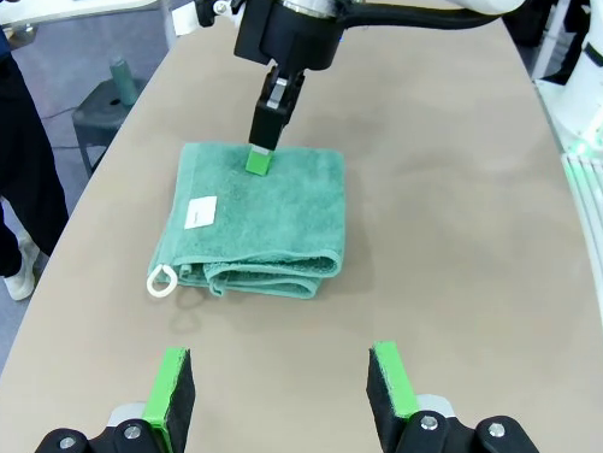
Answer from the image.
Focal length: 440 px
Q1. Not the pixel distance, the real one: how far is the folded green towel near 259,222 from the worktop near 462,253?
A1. 208 millimeters

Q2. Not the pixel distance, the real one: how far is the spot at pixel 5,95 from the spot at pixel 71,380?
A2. 726 millimeters

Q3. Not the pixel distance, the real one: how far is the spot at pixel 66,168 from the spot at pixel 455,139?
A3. 1757 millimeters

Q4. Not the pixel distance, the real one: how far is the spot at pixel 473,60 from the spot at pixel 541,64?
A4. 1311 millimeters

